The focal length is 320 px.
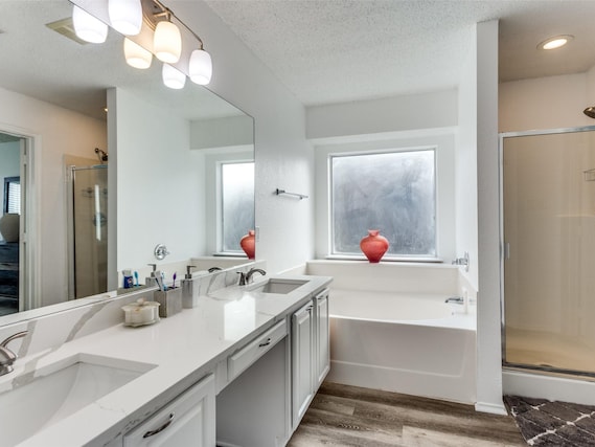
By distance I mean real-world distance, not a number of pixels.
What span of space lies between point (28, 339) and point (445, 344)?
2.22m

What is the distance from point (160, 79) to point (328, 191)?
2455mm

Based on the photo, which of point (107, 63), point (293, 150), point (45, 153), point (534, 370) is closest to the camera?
point (45, 153)

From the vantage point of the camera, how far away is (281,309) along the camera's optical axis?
1526 mm

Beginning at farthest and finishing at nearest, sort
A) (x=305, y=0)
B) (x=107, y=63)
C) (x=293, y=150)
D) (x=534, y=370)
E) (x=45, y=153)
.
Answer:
(x=293, y=150)
(x=534, y=370)
(x=305, y=0)
(x=107, y=63)
(x=45, y=153)

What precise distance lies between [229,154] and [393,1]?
1355 millimetres

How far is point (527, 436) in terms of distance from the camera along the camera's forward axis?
1.73 m

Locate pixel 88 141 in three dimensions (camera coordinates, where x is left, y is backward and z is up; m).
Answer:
(0.78, -1.23, 0.31)

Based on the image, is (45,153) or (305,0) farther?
(305,0)

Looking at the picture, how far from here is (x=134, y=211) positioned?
1.45 m

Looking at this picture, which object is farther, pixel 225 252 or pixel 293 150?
pixel 293 150

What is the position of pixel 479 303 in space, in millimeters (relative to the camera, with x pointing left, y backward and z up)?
(-1190, -2037, -519)

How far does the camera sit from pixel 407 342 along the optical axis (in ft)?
7.34

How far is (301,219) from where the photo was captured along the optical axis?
3411 mm

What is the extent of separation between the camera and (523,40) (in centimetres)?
221

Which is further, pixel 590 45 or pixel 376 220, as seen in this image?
pixel 376 220

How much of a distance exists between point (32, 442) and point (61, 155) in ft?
2.97

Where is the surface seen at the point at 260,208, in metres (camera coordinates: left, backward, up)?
(0.28, -2.49, 0.11)

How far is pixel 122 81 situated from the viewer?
55.6 inches

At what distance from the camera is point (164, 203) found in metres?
1.67

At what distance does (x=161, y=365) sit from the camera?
3.03 ft

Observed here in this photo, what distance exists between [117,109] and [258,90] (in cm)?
134

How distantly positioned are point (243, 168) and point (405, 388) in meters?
1.95
